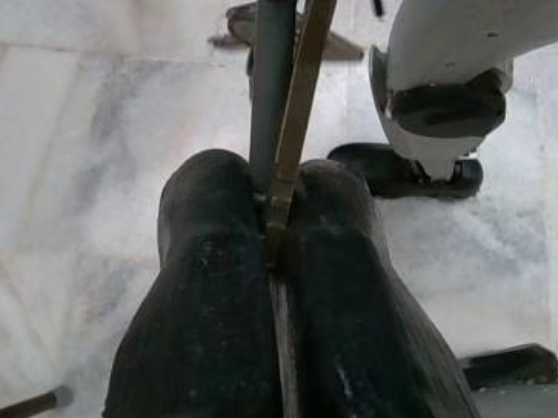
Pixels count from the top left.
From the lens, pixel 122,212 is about 80.4 cm away.
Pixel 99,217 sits 80.3 cm from the camera.
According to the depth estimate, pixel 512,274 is 78.0 cm from the camera.
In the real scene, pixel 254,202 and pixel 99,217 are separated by 75.8 cm, point to point.
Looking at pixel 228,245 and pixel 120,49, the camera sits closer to pixel 228,245.
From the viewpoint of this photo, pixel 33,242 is 80.1 cm away.
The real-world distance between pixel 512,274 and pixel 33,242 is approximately 60.3 cm.
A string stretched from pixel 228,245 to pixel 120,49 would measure 82.7 cm.
